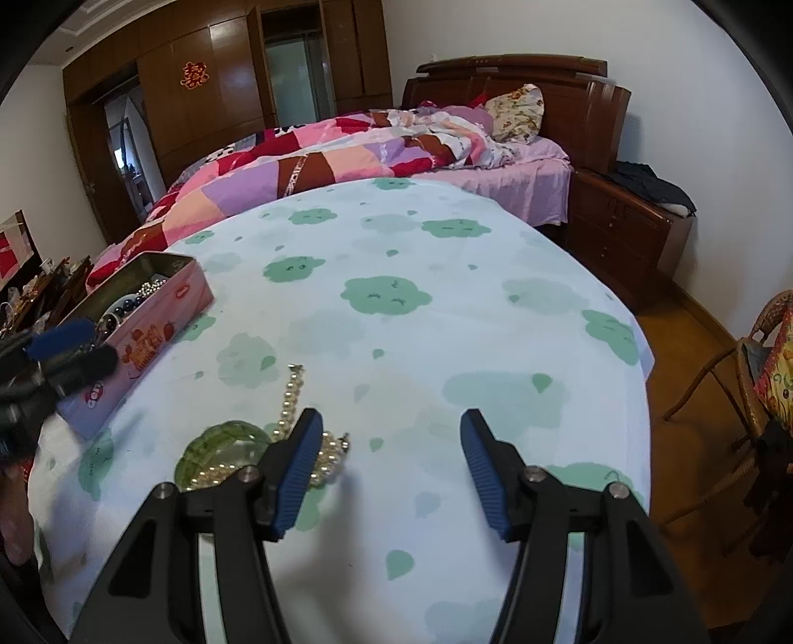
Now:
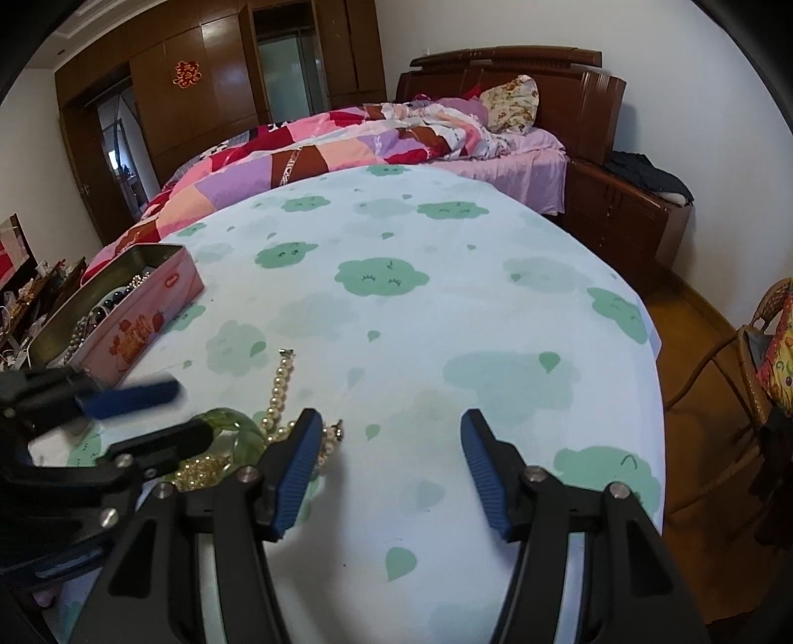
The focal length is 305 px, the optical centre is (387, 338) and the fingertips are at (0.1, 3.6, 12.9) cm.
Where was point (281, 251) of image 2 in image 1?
[289, 265]
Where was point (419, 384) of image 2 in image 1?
[421, 401]
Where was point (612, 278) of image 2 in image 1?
[607, 299]
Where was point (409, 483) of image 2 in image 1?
[409, 491]
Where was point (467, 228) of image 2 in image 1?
[469, 247]
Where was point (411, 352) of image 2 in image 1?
[414, 371]
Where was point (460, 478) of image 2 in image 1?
[459, 487]
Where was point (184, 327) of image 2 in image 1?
[195, 337]
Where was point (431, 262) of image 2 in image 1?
[434, 281]
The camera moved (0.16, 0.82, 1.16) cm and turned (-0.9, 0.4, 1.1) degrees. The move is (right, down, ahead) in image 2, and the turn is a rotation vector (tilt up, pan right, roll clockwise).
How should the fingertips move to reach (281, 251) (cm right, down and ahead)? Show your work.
Match in image 1: (289, 265)
Lens distortion: too large to triangulate
Estimated depth ≈ 26.9 cm
Right of the camera ≈ -10.1 cm
Down from the camera ≈ -8.2 cm
Offset = (right, down, depth) − fingertips = (-10.1, -8.2, 26.9) − (0.1, 3.6, 12.9) = (-10.2, -11.8, 14.0) cm
Is that point where the fingertips would close? no
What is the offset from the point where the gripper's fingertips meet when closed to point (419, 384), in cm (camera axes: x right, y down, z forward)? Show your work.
Match in image 1: (421, 401)
Lens distortion: too large to triangulate
Estimated depth ≈ 14.9 cm
Right of the camera = (x − centre x) × depth / focal length = (419 − 387) × 14.9 / 305 = 1.6 cm
Down from the camera = (y − centre y) × depth / focal length = (384 − 338) × 14.9 / 305 = 2.2 cm
Offset = (right, down, depth) − fingertips = (1.6, 2.2, 14.9) − (0.1, 3.6, 12.9) = (1.5, -1.4, 2.0) cm
Is that point where the fingertips would close? no
